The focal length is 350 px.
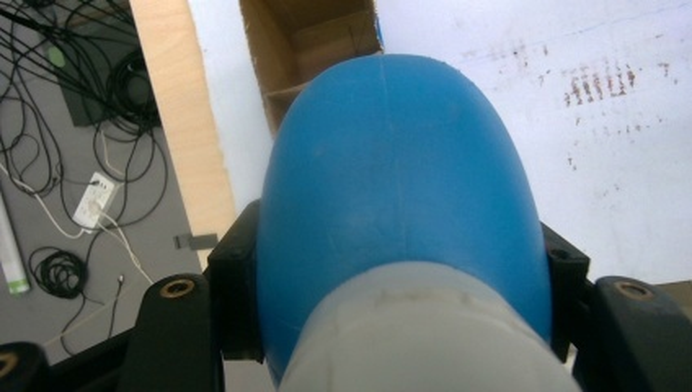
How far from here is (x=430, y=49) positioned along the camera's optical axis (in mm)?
405

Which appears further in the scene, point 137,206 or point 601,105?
point 137,206

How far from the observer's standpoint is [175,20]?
454 mm

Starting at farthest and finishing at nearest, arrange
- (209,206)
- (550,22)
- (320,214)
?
(209,206) → (550,22) → (320,214)

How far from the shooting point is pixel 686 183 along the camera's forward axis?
38.7cm

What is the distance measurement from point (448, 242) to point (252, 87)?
0.42m

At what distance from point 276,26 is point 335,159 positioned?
13.15 inches

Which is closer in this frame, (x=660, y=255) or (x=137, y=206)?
(x=660, y=255)

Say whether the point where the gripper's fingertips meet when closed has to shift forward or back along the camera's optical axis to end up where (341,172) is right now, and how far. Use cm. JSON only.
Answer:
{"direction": "back", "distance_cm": 3.9}

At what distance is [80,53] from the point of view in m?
1.05

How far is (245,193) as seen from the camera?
46.1 cm

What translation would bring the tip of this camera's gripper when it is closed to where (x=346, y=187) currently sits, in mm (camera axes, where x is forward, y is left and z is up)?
(-40, 10, 8)

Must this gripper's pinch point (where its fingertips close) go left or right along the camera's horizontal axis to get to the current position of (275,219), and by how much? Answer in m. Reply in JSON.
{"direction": "left", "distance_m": 0.026}

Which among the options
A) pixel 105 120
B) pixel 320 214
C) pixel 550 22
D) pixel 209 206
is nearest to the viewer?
pixel 320 214

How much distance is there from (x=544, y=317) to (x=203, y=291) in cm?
7.0

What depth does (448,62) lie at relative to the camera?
1.328 feet

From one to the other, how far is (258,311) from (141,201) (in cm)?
126.4

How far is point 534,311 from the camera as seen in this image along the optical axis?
72 mm

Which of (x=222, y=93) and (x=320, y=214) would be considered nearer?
(x=320, y=214)

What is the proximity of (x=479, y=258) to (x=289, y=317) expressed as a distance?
0.04 m

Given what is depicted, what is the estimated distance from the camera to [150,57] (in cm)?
46.7

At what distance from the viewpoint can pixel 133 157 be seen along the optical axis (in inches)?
44.73

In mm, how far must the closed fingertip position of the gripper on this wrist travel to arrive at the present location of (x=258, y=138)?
364

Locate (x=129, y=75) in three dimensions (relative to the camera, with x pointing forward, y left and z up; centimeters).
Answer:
(106.3, 65.1, 36.4)

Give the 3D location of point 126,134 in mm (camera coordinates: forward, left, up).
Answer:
(1124, 698, 196)

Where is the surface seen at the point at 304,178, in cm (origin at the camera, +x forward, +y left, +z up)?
(7.5, 0.9, 0.4)

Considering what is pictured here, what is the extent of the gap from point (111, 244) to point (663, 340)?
4.704ft
